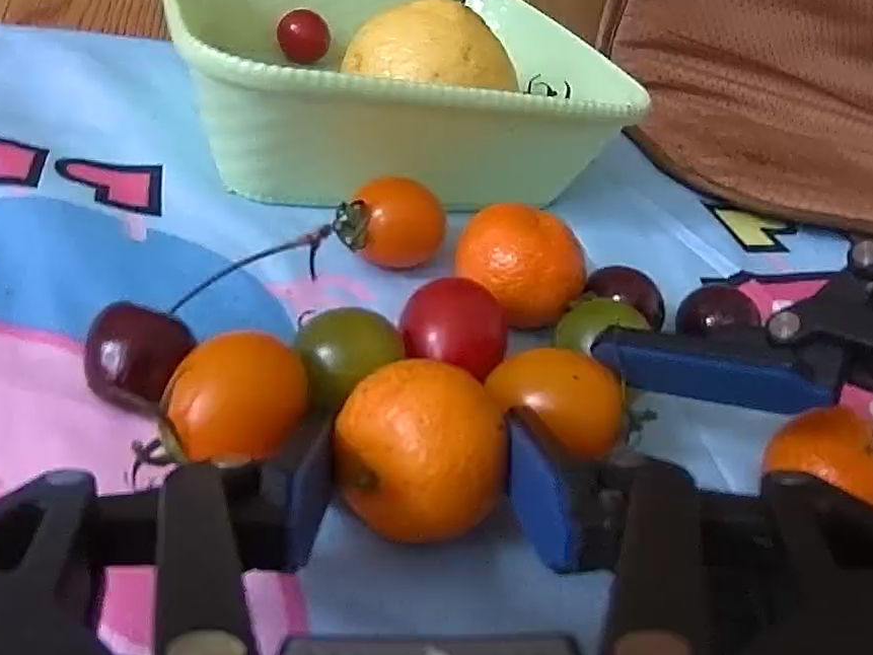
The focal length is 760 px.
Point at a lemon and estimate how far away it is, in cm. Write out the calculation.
Location: (431, 45)
Endpoints: (356, 30), (503, 46)
Size in pixels = √((503 - 356)² + (46 - 30)²) = 148 px
True size ≈ 5.4 cm
Depth = focal length · true size / size in pixels = 760 · 5.4 / 148 = 27.7 cm
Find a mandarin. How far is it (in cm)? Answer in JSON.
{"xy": [418, 447], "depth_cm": 13.6}
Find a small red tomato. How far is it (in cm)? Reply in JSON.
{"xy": [301, 34], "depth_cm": 33.7}
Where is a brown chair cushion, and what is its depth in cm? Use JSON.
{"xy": [806, 11], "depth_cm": 44.6}
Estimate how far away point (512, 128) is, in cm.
24.1
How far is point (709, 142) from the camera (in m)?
0.380
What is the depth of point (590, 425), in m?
0.160
